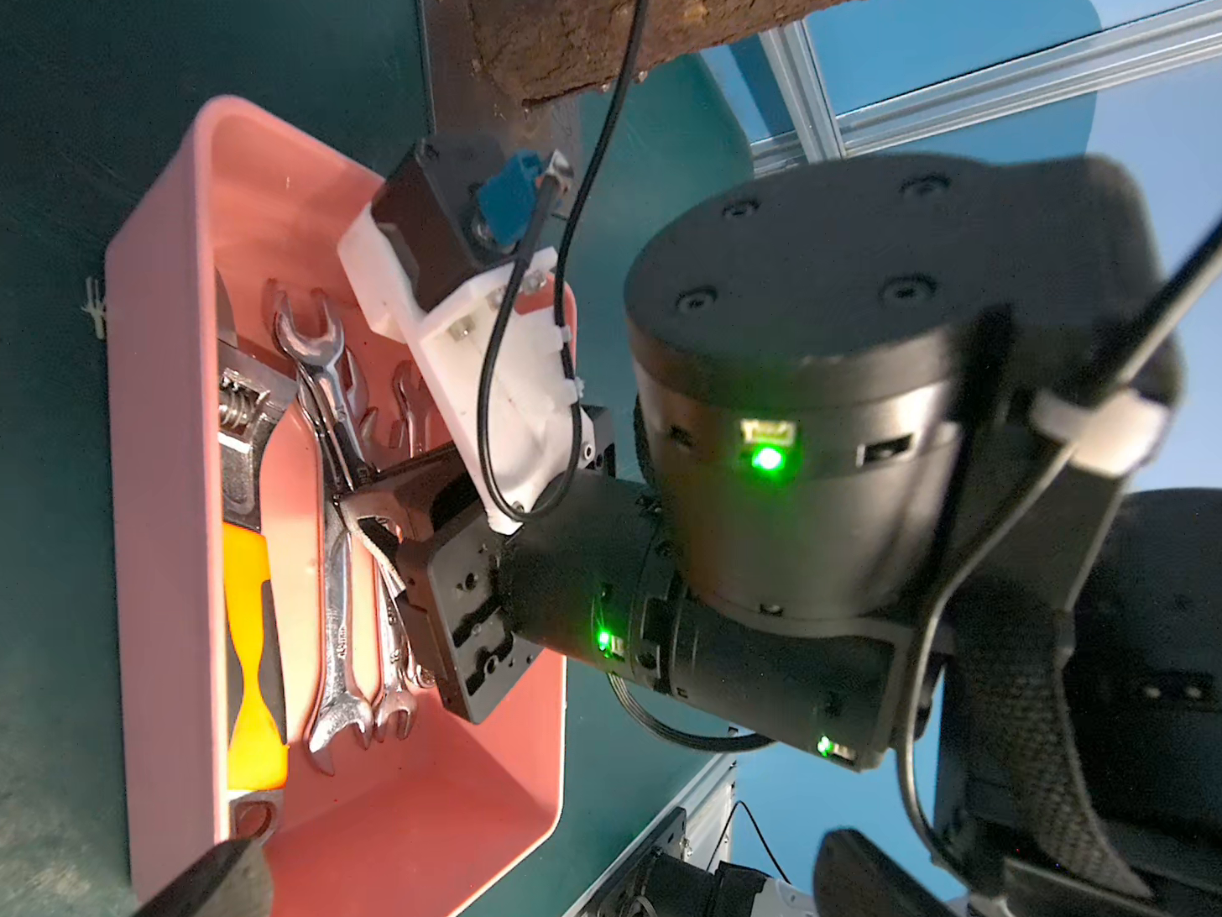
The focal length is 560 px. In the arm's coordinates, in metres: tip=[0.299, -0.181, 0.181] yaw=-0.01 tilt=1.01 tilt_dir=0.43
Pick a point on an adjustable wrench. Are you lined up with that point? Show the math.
Adjustable wrench: at (244, 584)
Spot straight below the gripper: (141, 629)
Gap right in the picture: about 0.027 m
Gap up in the picture: about 0.011 m
Picture right, in the arm's axes = (cos(yaw), sin(yaw)) = (cos(-0.01), sin(-0.01)) = (1.000, -0.010)
Picture up, in the arm's axes = (-sin(yaw), cos(yaw)) = (0.010, 1.000)
Move = gap right * picture right + gap up * picture up = 0.027 * (1.000, -0.010) + 0.011 * (0.010, 1.000) = (0.027, 0.011) m
Target = tip + move = (0.299, -0.181) + (0.027, 0.011) = (0.326, -0.170) m
Length of the move = sqrt(0.027^2 + 0.011^2) = 0.029 m
Lined up (within 0.02 m)? 0.029 >= 0.02, so no
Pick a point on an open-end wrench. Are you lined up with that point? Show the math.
Open-end wrench: at (325, 386)
Spot straight below the gripper: (141, 629)
Gap right in the picture: about 0.064 m
Gap up in the picture: about 0.079 m
Picture right, in the arm's axes = (cos(yaw), sin(yaw)) = (cos(-0.01), sin(-0.01)) = (1.000, -0.010)
Picture up, in the arm's axes = (-sin(yaw), cos(yaw)) = (0.010, 1.000)
Move = gap right * picture right + gap up * picture up = 0.064 * (1.000, -0.010) + 0.079 * (0.010, 1.000) = (0.065, 0.078) m
Target = tip + move = (0.299, -0.181) + (0.065, 0.078) = (0.364, -0.103) m
Length of the move = sqrt(0.065^2 + 0.078^2) = 0.102 m
Lined up (within 0.02 m)? 0.102 >= 0.02, so no
